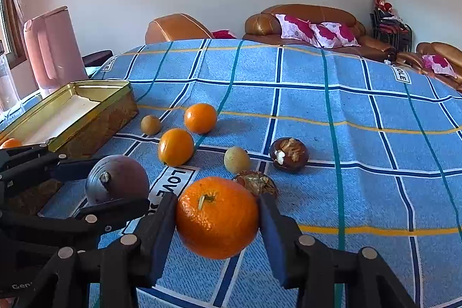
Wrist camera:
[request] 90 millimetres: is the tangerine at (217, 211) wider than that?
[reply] No.
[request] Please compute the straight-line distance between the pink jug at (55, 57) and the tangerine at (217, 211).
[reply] 502 millimetres.
